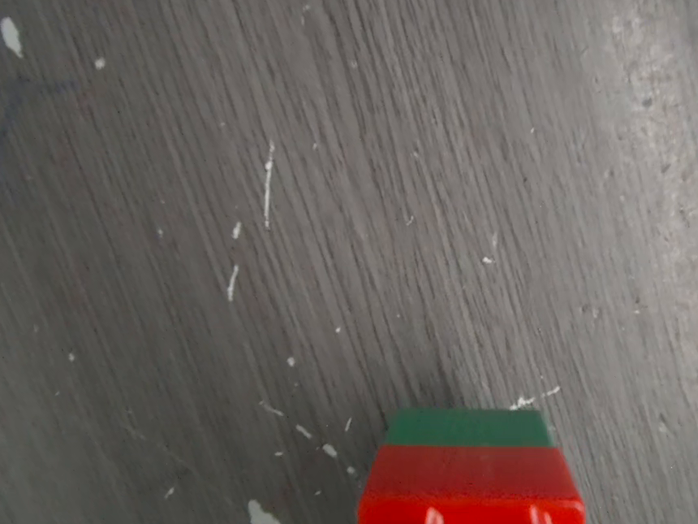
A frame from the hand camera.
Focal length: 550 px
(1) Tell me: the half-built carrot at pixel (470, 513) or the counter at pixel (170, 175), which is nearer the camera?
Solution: half-built carrot
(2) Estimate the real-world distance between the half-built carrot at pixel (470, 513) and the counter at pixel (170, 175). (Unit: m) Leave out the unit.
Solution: 0.124
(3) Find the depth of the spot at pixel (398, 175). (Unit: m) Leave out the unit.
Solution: 0.149
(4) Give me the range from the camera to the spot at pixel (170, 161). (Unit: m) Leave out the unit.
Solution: 0.160
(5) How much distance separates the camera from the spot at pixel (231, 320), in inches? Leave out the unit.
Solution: 6.3
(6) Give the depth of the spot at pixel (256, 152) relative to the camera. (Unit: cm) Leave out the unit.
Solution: 15.6
